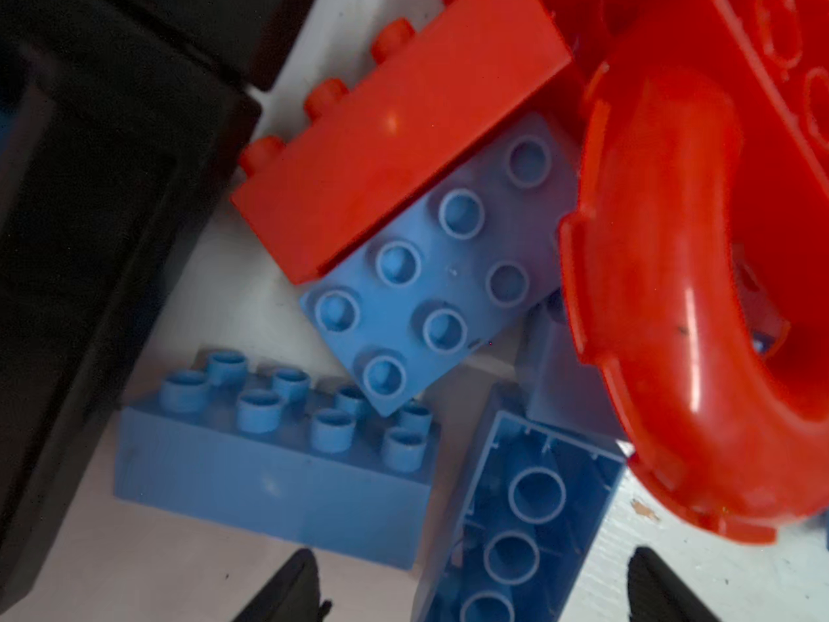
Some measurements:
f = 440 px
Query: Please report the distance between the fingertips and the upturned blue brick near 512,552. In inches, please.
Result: Estimated at 0.7 in.
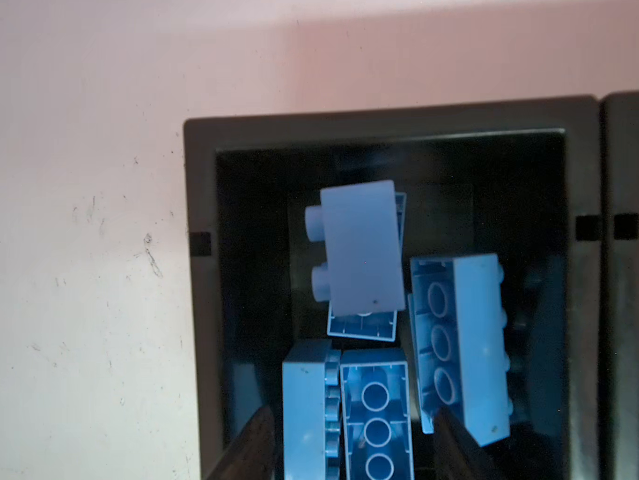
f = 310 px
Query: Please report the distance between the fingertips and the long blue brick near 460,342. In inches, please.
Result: Estimated at 1.9 in.
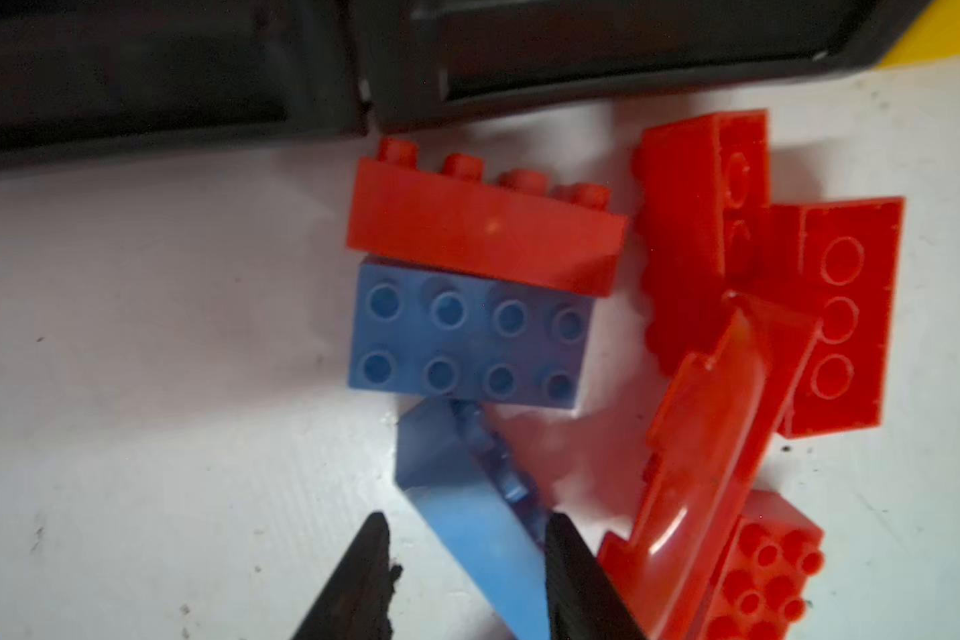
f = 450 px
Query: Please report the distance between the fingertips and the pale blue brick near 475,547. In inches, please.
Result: Estimated at 0.9 in.
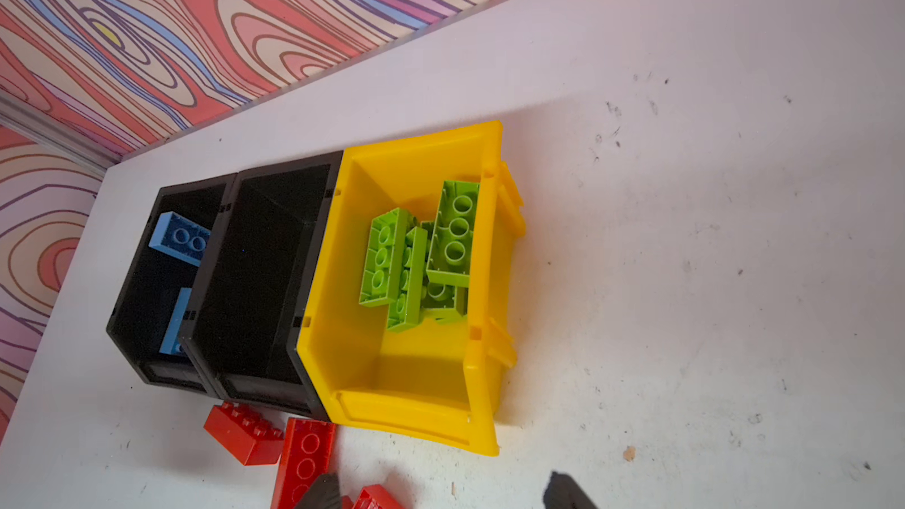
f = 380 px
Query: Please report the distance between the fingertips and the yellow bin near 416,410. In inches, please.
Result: Estimated at 5.6 in.
